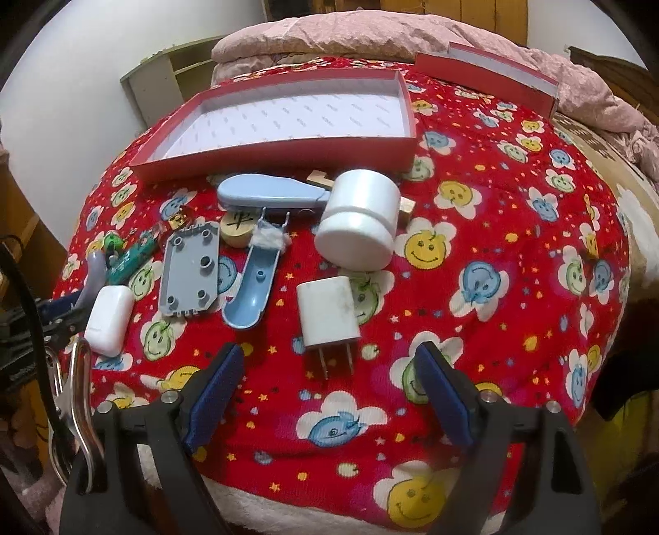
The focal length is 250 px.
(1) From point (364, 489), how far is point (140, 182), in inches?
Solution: ~13.8 in
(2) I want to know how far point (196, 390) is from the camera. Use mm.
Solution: ~73 mm
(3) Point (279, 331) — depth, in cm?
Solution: ~13.2 cm
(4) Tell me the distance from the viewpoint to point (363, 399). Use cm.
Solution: ~11.0 cm
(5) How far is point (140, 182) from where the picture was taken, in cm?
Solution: ~22.8 cm
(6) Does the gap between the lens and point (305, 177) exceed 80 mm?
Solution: yes
